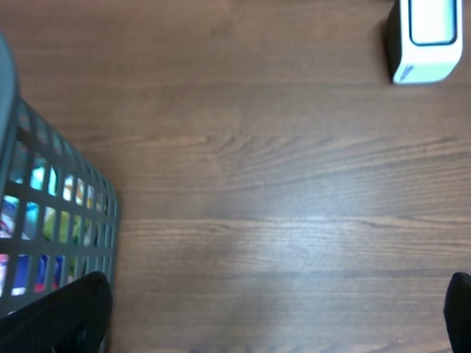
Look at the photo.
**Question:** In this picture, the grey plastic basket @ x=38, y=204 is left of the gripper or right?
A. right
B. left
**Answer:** B

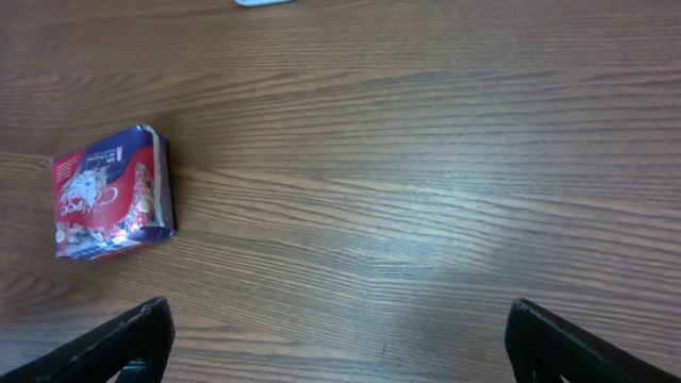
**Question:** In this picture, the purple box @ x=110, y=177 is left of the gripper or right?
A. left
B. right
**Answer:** A

